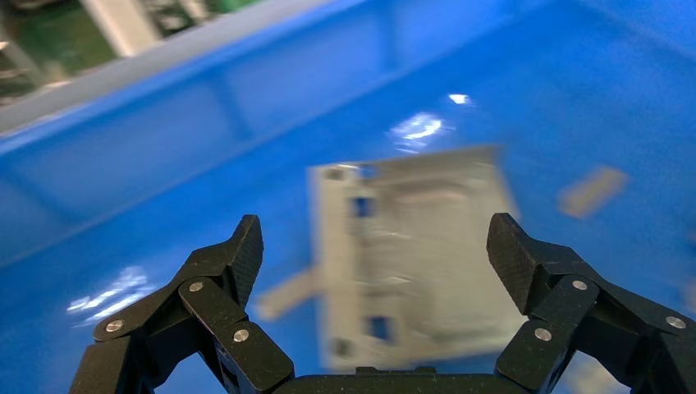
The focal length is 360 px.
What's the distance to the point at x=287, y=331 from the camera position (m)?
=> 0.217
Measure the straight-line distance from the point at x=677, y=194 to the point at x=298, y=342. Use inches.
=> 10.6
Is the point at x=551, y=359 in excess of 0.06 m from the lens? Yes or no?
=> yes
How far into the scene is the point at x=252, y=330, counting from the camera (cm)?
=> 8.9
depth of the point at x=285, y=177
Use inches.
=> 10.9
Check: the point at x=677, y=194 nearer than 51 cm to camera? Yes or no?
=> yes
